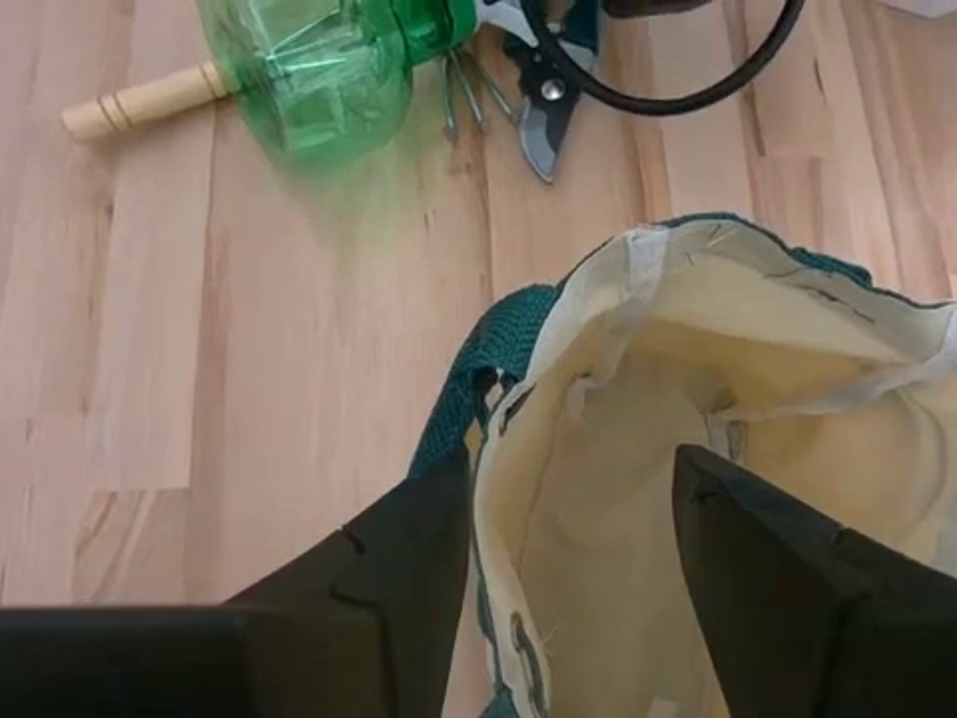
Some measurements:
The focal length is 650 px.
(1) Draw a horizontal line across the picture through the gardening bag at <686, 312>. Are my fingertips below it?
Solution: Yes.
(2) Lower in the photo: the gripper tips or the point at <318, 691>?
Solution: In the photo, the point at <318, 691> appears lower than the gripper tips.
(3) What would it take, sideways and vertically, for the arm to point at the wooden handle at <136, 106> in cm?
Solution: 19.5cm to the left and 6.3cm up in the end effector's frame.
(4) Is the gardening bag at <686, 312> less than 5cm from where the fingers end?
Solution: no
